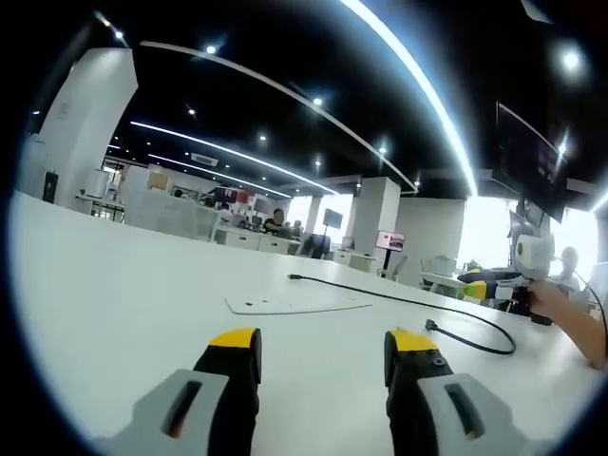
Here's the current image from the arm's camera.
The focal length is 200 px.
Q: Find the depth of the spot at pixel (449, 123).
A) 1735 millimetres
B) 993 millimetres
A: A)
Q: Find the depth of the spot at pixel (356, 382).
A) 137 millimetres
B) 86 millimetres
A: A)
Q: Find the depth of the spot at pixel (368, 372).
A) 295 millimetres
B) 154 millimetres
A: B)
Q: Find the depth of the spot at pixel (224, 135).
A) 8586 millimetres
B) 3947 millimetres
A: B)
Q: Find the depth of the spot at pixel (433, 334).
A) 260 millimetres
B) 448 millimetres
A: A)
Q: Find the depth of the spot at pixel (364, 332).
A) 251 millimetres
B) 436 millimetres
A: A)
